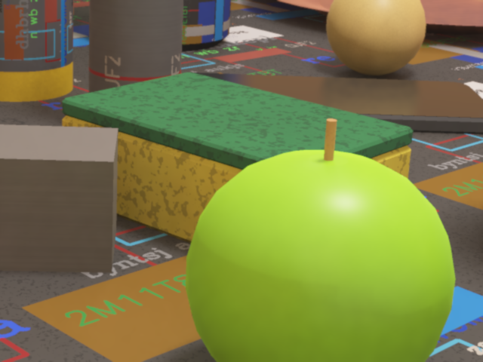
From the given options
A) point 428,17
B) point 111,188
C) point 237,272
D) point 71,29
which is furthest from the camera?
point 428,17

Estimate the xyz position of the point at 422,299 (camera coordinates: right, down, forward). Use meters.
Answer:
(0.042, 0.028, 0.262)

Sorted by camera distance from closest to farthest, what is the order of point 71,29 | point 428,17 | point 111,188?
point 111,188
point 71,29
point 428,17

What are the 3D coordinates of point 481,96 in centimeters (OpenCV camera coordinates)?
(13.2, -4.7, 61.6)

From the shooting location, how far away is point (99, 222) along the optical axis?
0.355 metres

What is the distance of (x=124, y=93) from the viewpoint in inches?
16.77

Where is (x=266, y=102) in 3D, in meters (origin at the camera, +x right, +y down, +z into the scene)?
(0.010, -0.030, 0.424)

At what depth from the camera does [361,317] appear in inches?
10.05

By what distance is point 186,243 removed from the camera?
0.388 m

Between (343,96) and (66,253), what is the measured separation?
242 millimetres

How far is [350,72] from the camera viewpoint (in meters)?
0.655

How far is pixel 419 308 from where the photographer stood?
0.859ft

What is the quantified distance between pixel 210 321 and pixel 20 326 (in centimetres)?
7.6

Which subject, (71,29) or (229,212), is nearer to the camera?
(229,212)

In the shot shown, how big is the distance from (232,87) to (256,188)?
0.586 feet

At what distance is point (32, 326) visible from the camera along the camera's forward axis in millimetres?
322

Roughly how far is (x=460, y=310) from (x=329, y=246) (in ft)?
0.353

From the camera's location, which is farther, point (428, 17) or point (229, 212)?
point (428, 17)

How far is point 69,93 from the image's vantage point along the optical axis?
57.5cm

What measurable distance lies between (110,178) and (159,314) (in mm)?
47

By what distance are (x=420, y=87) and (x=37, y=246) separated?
29.4cm

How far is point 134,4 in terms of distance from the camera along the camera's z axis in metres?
0.486

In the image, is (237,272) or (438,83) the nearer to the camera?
(237,272)
